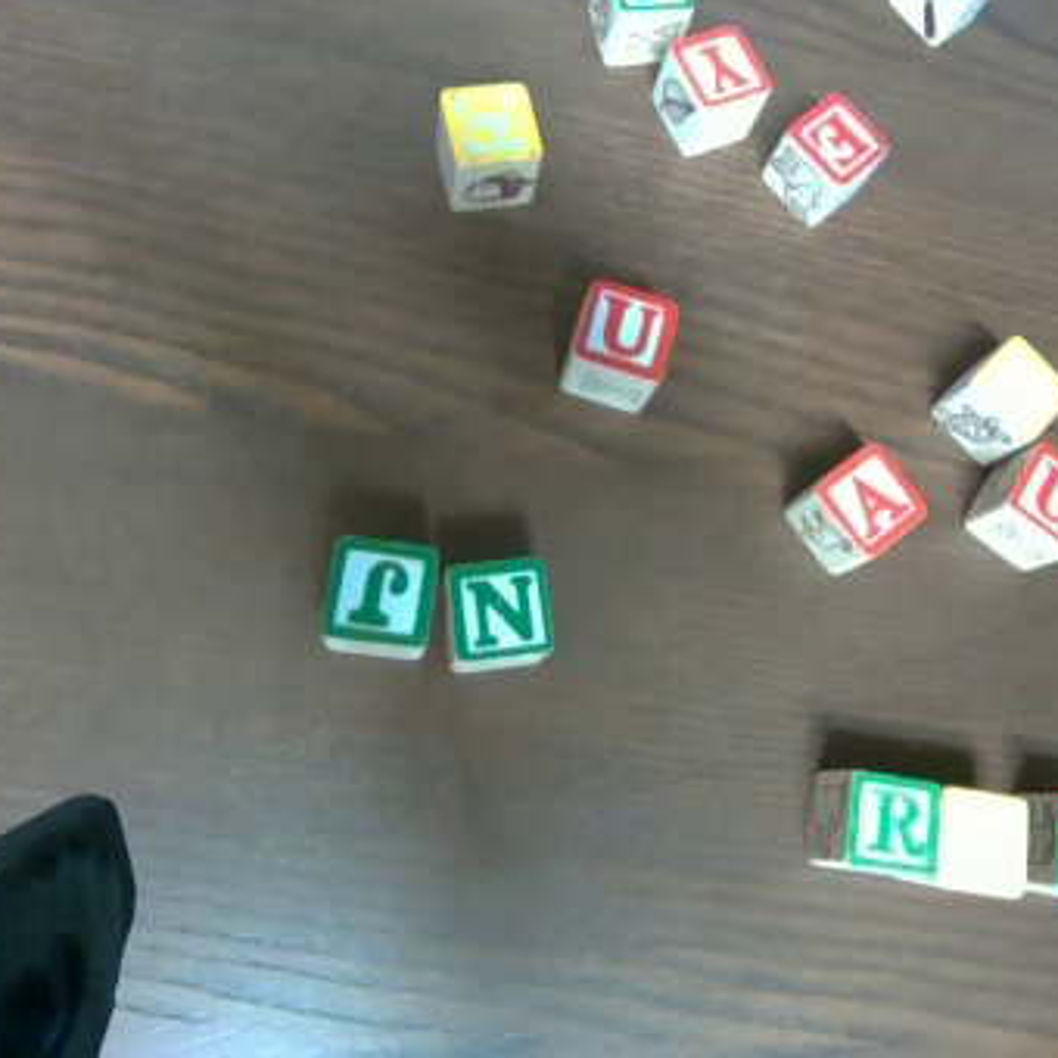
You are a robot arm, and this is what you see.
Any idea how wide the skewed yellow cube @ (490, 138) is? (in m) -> Looks like 0.034m.
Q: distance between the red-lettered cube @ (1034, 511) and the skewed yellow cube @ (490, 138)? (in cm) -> Close to 22.5cm.
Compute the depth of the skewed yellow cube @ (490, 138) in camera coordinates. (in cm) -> 34.1cm or so.
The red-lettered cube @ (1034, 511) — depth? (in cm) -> 34.5cm from the camera.
